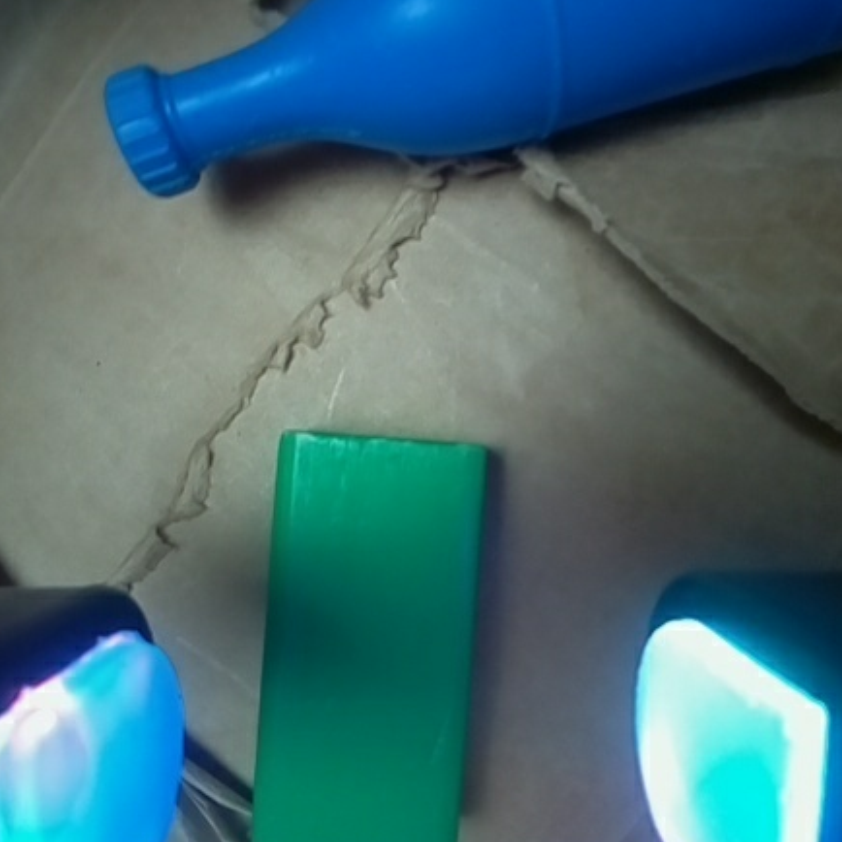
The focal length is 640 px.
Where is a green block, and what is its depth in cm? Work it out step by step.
Pixel: (375, 538)
Edges: (266, 646), (469, 661)
Size in pixels = √((469 - 266)² + (661 - 646)²) = 204 px
Real size ≈ 2.9 cm
Depth = focal length × real size / size in pixels = 640 × 2.9 / 204 = 9.1 cm
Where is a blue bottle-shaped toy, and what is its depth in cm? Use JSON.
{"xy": [449, 43], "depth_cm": 8.0}
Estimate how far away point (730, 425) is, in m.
0.10
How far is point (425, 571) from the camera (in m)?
0.09
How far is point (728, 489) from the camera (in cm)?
10.0
